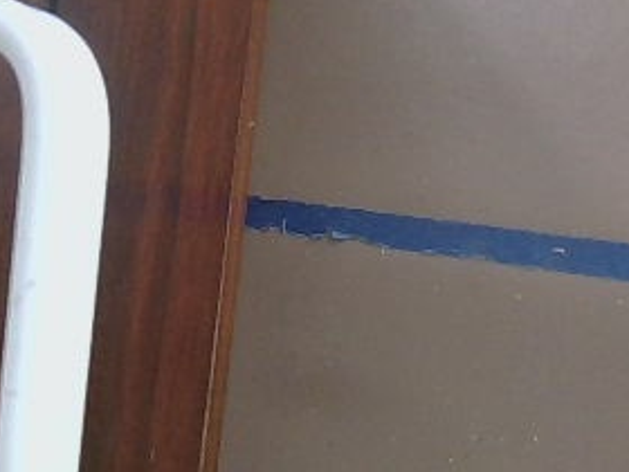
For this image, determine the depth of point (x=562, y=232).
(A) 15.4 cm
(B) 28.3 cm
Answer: B
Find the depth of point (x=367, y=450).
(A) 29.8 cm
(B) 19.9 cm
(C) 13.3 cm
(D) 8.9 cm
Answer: A
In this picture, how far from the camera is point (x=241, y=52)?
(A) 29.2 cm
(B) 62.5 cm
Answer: A
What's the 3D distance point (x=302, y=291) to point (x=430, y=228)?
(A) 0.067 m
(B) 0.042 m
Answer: B
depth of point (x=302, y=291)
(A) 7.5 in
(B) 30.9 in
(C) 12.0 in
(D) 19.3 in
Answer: C
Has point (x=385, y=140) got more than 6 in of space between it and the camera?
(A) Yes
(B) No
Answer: A
